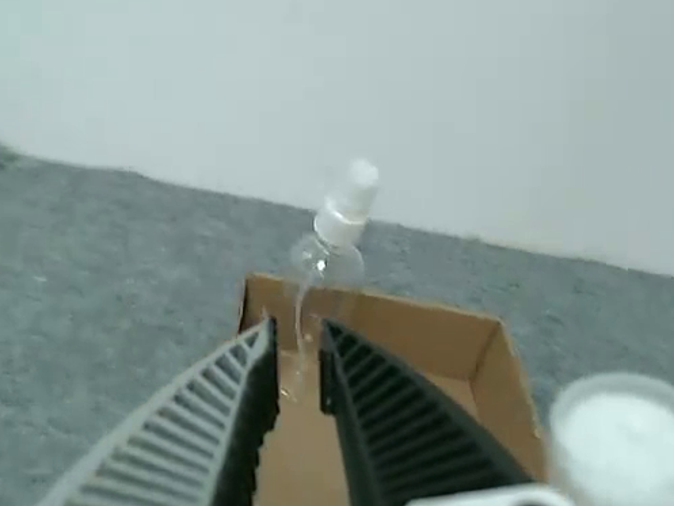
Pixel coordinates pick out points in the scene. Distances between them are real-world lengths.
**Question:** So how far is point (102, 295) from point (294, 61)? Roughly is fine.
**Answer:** 9 in

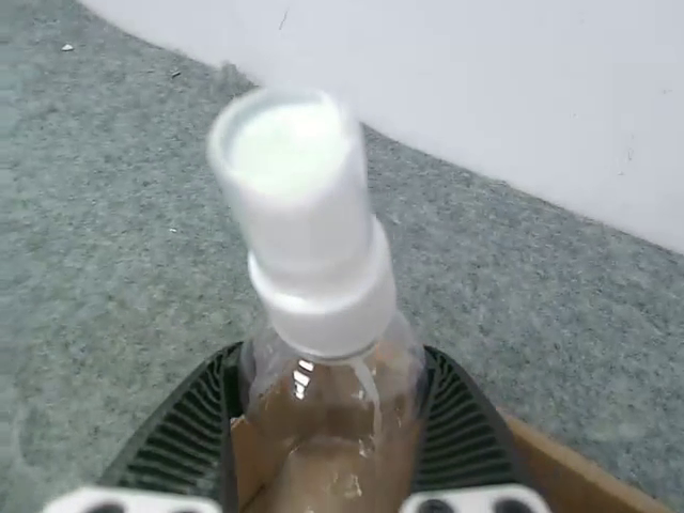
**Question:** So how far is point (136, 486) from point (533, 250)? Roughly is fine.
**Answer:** 10 in

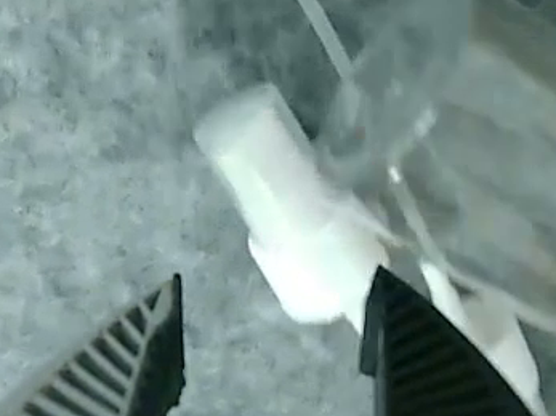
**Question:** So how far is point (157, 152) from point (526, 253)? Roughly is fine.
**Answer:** 3 in

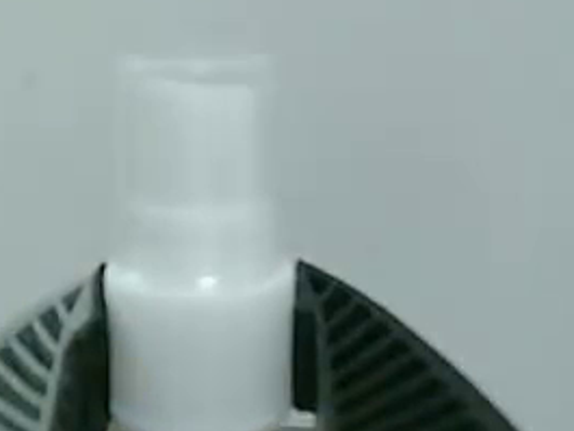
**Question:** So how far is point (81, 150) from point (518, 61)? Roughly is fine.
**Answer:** 11 in

